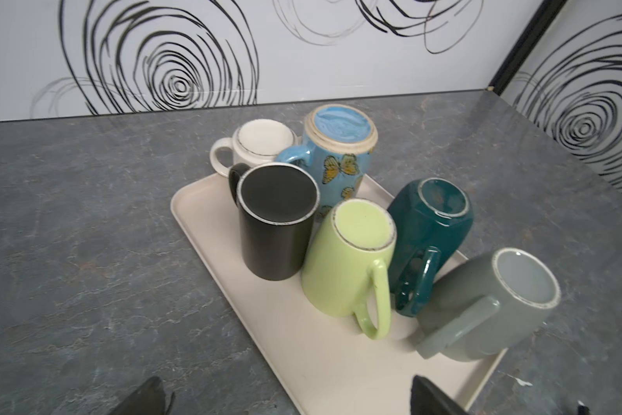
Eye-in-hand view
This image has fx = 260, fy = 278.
To point right at the teal mug near x=430, y=209, I need to shift 13.1 centimetres to the right and 0.4 centimetres up.
Straight-line range from the fingertips to the black mug near x=274, y=189: 18.6 centimetres.
For the jaws to reach the blue butterfly mug near x=339, y=139, they need to travel 5.7 centimetres to the right, 5.2 centimetres up and 22.7 centimetres forward.
Comparing the light green mug near x=352, y=246 with the beige tray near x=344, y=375, the fingertips are nearer to the light green mug.
The forward offset of the teal mug near x=430, y=209 from the gripper's fingertips along the gripper's axis is 16.0 centimetres.
